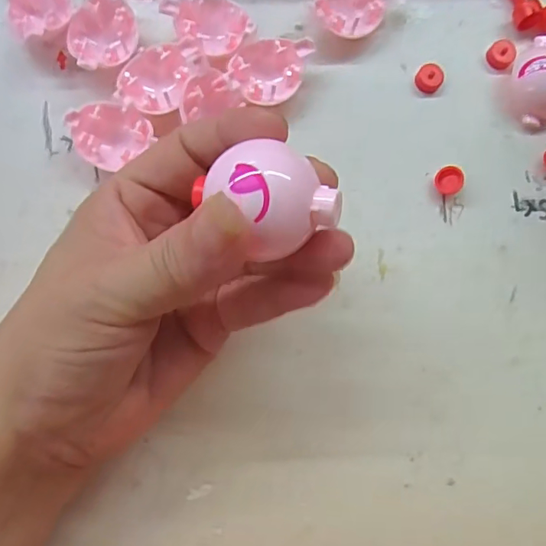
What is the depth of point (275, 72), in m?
0.209
